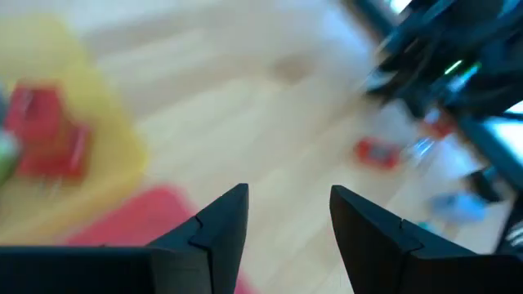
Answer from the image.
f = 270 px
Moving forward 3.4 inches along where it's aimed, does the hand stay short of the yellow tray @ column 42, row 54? Yes
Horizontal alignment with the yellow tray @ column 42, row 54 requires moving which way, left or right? left
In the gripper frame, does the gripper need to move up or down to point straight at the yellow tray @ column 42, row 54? Up
